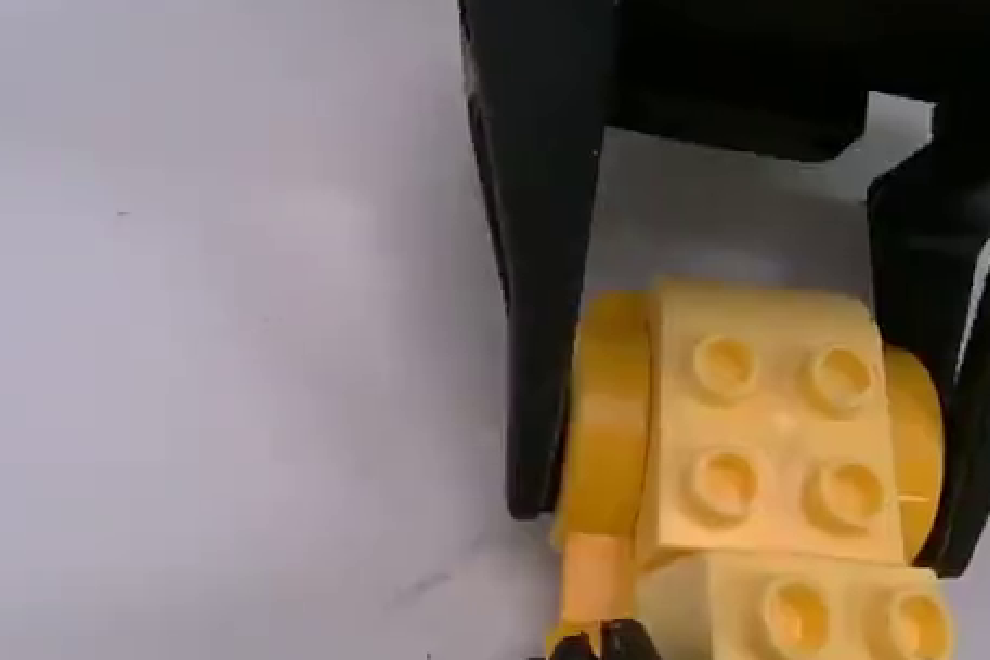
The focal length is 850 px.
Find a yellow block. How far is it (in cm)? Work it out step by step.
Position in the image: (770, 444)
Opposite edges: (652, 424), (890, 422)
Size in pixels = √((890 − 652)² + (424 − 422)²) = 238 px
Physical size ≈ 3.3 cm
Distance = focal length × physical size / size in pixels = 850 × 3.3 / 238 = 11.8 cm
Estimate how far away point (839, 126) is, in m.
0.150
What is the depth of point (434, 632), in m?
0.134
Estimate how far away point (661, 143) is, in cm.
18.4
